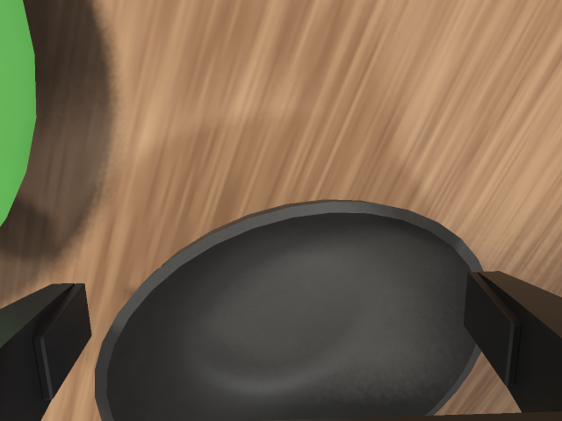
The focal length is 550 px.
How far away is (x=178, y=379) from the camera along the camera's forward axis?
173 mm

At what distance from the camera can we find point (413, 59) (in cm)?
14.1

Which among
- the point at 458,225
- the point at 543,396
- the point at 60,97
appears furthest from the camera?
the point at 458,225

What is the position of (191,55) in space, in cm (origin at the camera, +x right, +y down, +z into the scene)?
(-2.1, -3.6, 12.7)

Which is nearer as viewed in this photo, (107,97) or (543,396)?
(543,396)

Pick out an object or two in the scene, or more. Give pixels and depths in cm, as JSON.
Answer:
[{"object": "bowl", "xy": [296, 321], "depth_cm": 17.8}]

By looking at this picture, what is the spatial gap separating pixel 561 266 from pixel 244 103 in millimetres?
135

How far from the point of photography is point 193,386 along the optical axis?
178 mm

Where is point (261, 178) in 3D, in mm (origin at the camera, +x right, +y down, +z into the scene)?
(-5, -9, 150)

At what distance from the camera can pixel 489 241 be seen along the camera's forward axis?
0.18 meters

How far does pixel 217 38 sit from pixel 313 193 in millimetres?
52

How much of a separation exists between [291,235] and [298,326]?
0.124 feet

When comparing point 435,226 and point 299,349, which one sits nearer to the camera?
point 435,226

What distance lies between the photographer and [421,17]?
0.443 ft

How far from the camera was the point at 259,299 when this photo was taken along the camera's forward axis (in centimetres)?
16.9

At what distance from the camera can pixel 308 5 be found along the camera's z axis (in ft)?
0.42

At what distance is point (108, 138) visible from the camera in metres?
0.13

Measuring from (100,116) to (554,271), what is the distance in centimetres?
16.4
